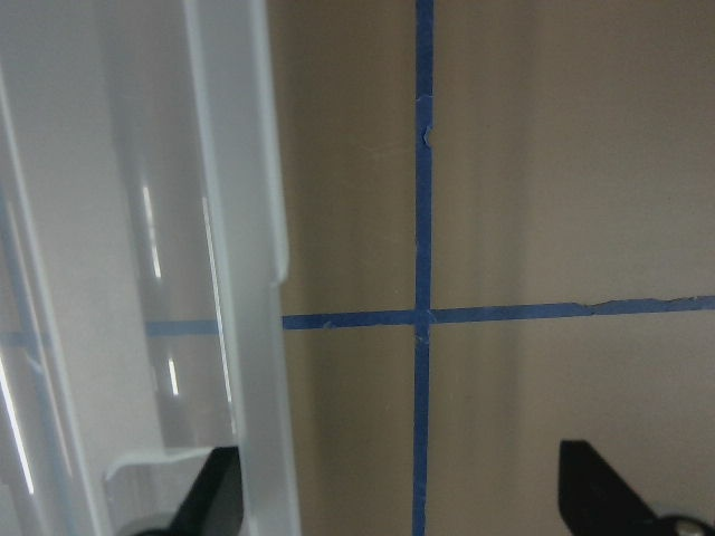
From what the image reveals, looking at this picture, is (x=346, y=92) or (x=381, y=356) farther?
(x=381, y=356)

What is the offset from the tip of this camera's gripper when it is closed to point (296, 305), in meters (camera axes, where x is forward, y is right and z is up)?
(0.166, -0.051, 0.035)

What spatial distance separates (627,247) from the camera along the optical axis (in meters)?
0.330

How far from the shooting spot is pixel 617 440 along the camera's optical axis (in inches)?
14.59

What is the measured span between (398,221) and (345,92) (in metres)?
0.081

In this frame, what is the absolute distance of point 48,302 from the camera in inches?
12.36

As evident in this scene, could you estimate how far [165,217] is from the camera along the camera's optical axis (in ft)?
1.000

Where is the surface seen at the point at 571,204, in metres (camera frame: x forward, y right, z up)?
(0.319, 0.131, 0.040)

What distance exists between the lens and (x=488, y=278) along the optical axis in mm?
329

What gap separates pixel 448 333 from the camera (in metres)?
0.338

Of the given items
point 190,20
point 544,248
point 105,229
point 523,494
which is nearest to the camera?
point 190,20

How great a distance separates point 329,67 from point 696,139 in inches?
8.86

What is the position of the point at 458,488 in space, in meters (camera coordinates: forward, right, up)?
(0.373, 0.072, -0.158)

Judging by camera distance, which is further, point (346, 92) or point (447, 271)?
point (447, 271)

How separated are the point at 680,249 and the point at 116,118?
35.2 cm

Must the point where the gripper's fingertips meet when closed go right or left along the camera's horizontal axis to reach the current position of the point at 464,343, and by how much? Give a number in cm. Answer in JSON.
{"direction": "right", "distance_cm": 5.7}

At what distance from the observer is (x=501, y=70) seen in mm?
294

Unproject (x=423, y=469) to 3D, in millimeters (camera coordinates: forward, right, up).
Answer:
(367, 46, -141)

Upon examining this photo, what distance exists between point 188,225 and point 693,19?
1.029 ft

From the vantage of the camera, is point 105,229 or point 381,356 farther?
point 381,356

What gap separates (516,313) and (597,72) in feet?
0.497

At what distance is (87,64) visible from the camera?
27.8cm

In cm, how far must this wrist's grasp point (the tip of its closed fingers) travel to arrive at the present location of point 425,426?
20.5

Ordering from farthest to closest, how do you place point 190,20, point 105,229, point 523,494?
point 523,494
point 105,229
point 190,20

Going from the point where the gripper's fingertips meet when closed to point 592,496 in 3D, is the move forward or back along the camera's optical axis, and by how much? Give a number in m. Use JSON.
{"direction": "back", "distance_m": 0.036}

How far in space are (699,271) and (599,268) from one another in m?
0.069

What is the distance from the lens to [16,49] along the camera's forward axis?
0.273m
